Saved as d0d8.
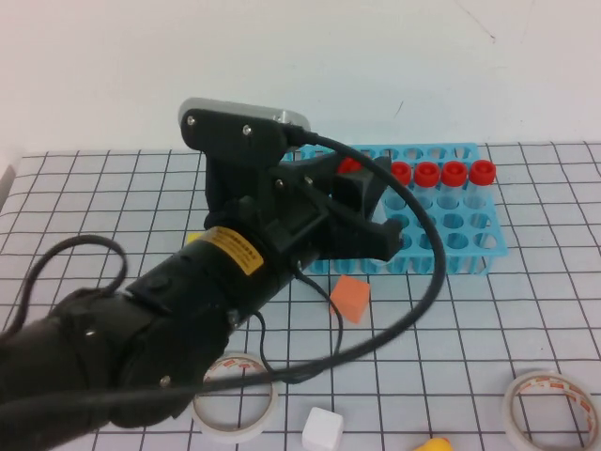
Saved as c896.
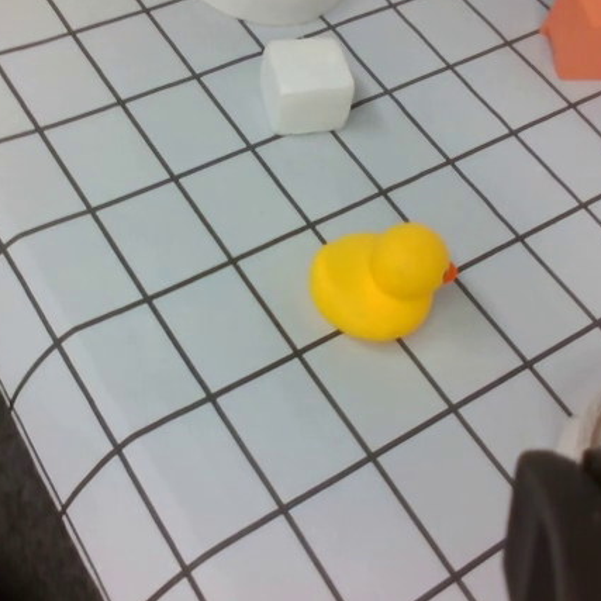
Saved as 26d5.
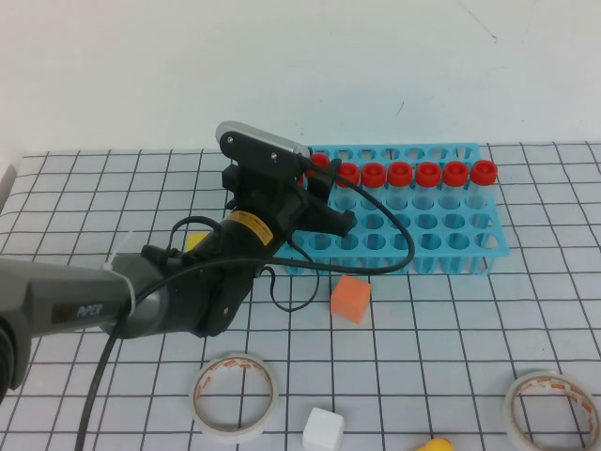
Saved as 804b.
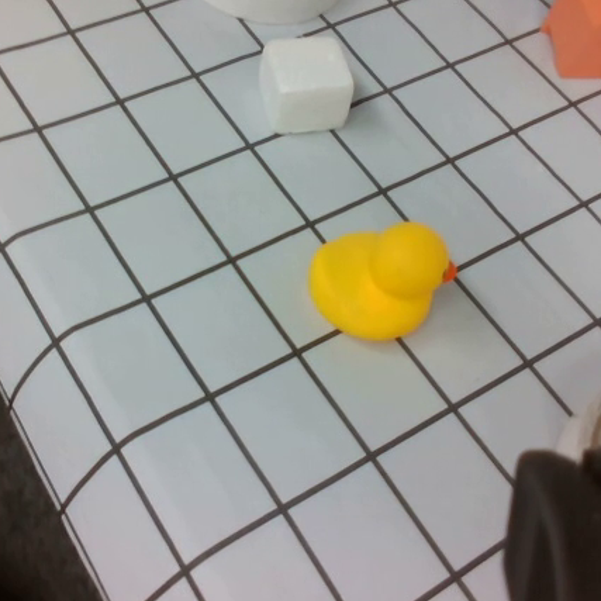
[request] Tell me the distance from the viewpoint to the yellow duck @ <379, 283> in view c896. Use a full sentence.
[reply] Measured from the camera, the yellow duck @ <379, 283> in view c896 is 328 millimeters away.
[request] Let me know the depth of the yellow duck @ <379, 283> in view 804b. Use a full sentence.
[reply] As far as I can tell, the yellow duck @ <379, 283> in view 804b is 327 millimeters from the camera.
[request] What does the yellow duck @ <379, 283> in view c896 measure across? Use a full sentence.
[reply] To grasp the yellow duck @ <379, 283> in view c896, the gripper must open about 55 millimeters.
